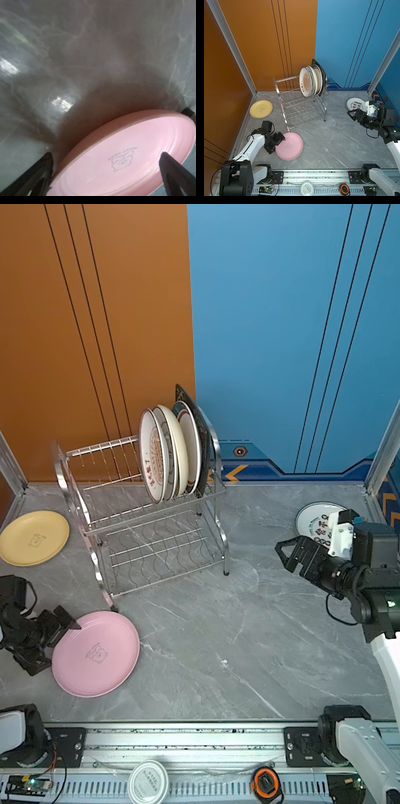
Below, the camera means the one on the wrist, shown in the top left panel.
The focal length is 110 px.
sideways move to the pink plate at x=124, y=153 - Right: 2.3 centimeters
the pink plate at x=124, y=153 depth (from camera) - 14.3 centimeters
